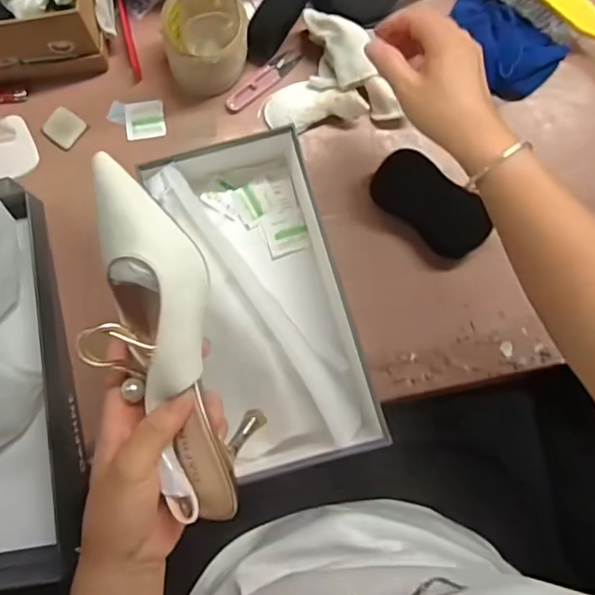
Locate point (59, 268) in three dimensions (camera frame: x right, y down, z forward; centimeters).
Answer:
(-26.1, -3.3, 53.9)

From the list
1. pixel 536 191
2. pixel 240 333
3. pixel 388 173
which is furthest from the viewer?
pixel 388 173

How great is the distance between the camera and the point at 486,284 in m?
0.583

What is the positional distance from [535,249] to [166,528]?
1.030 ft

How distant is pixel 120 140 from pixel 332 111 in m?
0.236

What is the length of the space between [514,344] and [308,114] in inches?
12.52

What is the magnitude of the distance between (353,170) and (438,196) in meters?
0.092

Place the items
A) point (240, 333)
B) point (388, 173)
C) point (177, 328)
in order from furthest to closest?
point (388, 173)
point (240, 333)
point (177, 328)

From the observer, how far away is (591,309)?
0.381 meters

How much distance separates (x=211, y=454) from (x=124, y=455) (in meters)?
0.053

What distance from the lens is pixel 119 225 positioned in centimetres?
31.5

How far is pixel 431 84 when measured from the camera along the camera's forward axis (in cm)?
39.4

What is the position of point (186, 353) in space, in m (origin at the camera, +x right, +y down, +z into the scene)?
(-0.071, 0.033, 0.326)

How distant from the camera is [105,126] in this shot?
54.6 cm

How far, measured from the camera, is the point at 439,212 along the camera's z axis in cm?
57.6

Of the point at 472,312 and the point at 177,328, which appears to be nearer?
the point at 177,328

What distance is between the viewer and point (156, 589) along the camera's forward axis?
1.153 ft

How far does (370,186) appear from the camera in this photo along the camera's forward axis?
1.897ft

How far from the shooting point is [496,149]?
39.7cm

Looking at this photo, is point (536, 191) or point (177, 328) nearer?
point (177, 328)

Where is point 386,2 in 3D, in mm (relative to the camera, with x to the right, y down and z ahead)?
(96, -327, 559)

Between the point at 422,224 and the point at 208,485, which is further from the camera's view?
the point at 422,224

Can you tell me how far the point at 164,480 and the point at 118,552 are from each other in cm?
4.5
